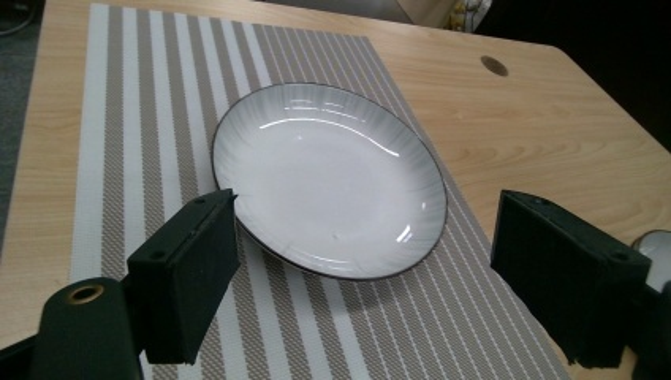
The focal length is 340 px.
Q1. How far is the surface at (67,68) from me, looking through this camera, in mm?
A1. approximately 261 mm

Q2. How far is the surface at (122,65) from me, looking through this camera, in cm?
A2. approximately 28.1 cm

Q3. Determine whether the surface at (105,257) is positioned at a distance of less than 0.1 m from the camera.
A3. no

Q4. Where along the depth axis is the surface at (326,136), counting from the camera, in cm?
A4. approximately 30.3 cm

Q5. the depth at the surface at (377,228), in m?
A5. approximately 0.264 m

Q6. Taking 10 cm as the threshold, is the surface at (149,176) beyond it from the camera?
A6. yes

